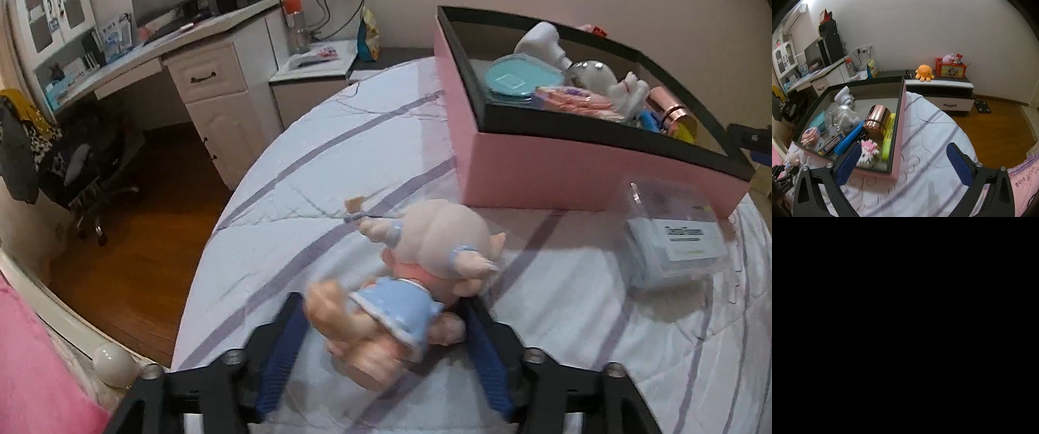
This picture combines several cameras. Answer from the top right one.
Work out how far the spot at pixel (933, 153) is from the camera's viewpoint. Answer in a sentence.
The camera sees the spot at pixel (933, 153) at a depth of 16.4 cm.
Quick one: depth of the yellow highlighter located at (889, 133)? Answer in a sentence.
The distance between the lens and the yellow highlighter located at (889, 133) is 18.4 cm.
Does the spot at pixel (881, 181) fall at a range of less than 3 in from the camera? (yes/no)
No.
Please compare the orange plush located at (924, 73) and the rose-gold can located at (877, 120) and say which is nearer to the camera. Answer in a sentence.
Of the orange plush located at (924, 73) and the rose-gold can located at (877, 120), the camera is closer to the rose-gold can.
